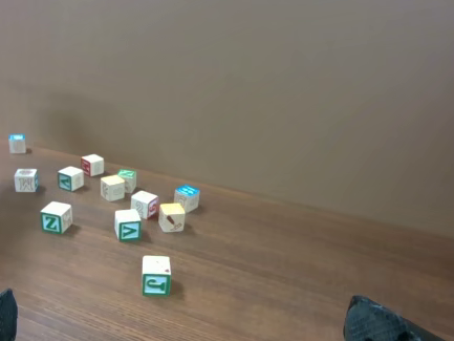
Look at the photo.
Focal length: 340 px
**Question:** Which side would I find the neighbour cube at (57,212) on relative to my fingers, left or right?
**Answer:** Confirmed: left.

**Question:** What's the approach-axis offset to the neighbour cube at (57,212) from the fingertips? No need to be exact.
**Answer:** 32 centimeters in the pointing direction.

